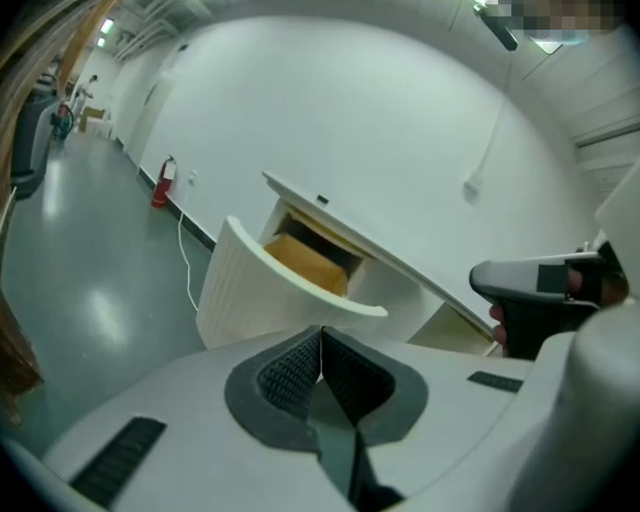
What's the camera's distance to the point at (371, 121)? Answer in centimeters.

77.1

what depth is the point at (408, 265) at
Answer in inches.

14.0

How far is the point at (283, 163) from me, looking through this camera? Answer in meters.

0.938

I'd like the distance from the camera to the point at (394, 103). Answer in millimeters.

712

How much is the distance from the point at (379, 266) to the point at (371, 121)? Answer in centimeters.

85.9

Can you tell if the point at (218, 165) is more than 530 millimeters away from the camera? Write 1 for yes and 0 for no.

1

